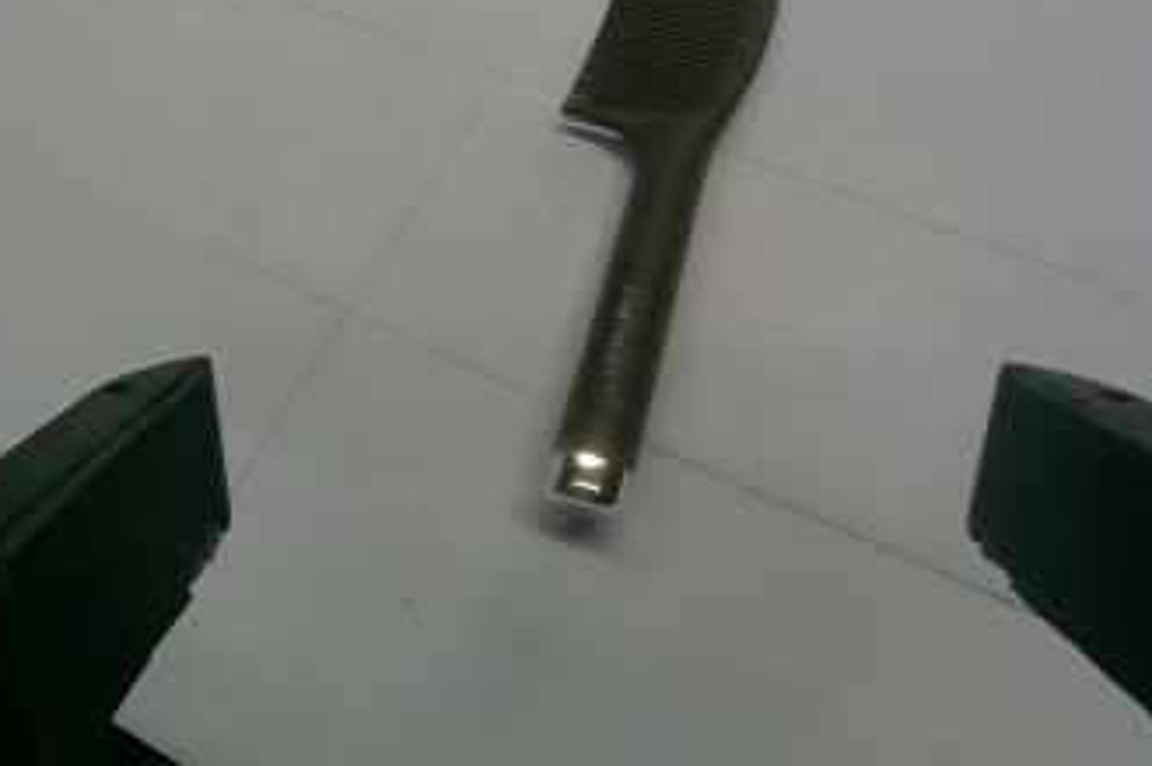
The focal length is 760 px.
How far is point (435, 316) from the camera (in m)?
0.20
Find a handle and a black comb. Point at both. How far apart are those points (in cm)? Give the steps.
Handle: pixel (600, 438), depth: about 17.0 cm
Black comb: pixel (688, 26), depth: about 23.8 cm
Gap across the image: about 12.6 cm
Depth gap = 23.8 - 17.0 = 6.8 cm
Distance = sqrt(gap across the image^2 + depth gap^2) = sqrt(12.6^2 + 6.8^2) = 14.3 cm
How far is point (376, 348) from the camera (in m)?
0.20
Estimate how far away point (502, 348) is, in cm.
20.1
